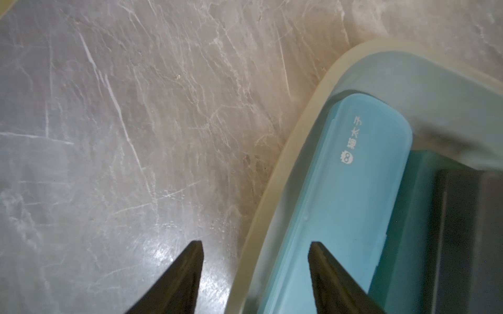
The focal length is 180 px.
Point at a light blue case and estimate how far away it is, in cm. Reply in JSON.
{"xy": [351, 183], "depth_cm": 14.0}
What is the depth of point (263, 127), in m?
0.163
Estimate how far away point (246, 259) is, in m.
0.094
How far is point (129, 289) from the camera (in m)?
0.144
